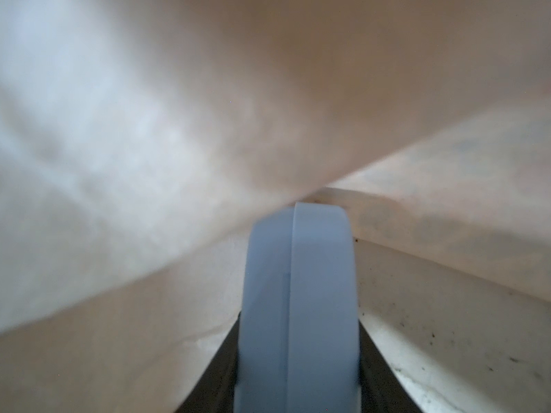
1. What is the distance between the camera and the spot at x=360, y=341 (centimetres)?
7.8 centimetres
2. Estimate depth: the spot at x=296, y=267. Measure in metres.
0.080 metres
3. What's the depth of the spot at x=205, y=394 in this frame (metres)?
0.064 metres
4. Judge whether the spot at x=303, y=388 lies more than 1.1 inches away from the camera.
Yes
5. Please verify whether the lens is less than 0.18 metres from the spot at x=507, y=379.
Yes
